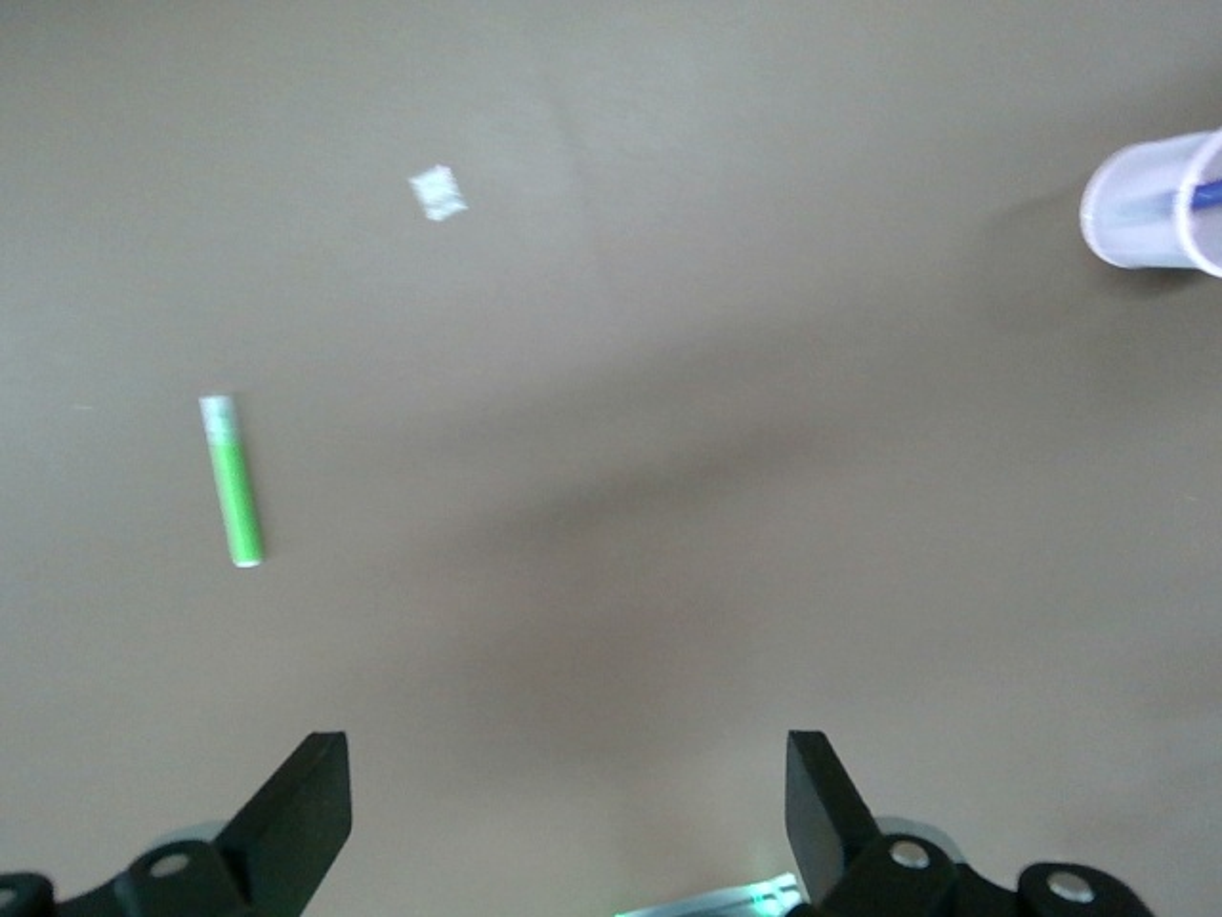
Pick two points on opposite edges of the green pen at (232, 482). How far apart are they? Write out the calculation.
True span ≈ 13.1 cm
Edge pixels: (215, 396), (249, 566)
Span in pixels = sqrt((249 - 215)^2 + (566 - 396)^2) = 173 px
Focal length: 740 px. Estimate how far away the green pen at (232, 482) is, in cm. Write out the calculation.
Distance from the camera = focal length * true span / span in pixels = 740 * 13.1 / 173 = 56.0 cm
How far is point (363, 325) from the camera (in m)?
0.518
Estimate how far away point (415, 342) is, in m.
0.523
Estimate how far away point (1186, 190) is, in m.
0.432
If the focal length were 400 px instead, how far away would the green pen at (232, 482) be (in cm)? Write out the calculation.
Distance from the camera = focal length * true span / span in pixels = 400 * 13.1 / 173 = 30.3 cm
